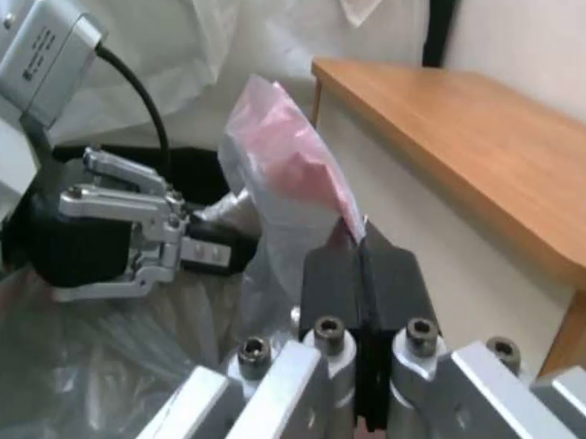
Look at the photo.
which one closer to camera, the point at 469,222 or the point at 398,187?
the point at 469,222
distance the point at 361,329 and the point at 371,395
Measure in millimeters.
15mm
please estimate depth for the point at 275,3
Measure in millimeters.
521mm
